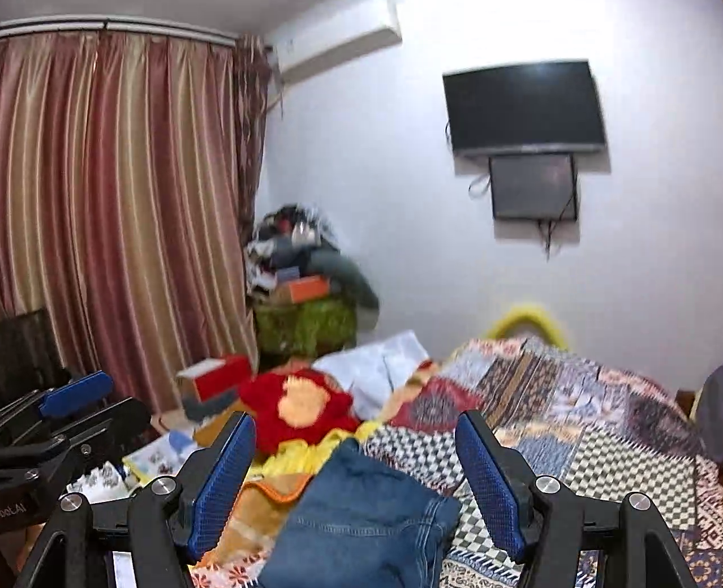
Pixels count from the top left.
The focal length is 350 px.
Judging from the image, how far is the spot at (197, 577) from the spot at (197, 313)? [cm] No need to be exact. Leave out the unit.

161

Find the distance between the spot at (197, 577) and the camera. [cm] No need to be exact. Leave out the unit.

35

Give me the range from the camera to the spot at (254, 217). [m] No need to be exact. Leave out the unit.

2.33

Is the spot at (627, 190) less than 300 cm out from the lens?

Yes

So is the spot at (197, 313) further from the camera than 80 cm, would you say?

Yes

